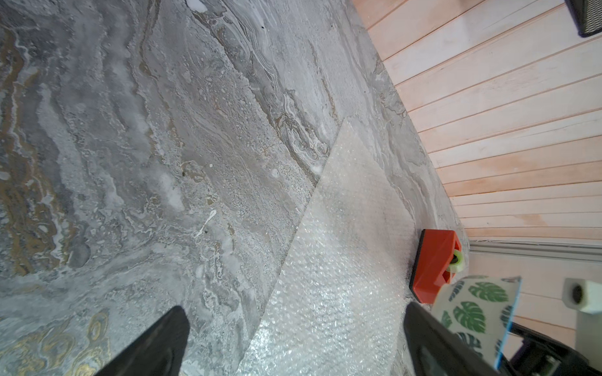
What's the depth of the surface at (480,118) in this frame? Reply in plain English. Looks like 50.4 cm.
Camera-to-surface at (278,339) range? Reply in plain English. Maybe 24.0 cm.
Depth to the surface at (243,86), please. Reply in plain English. Depth: 24.5 cm.
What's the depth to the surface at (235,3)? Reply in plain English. Estimated at 24.9 cm.
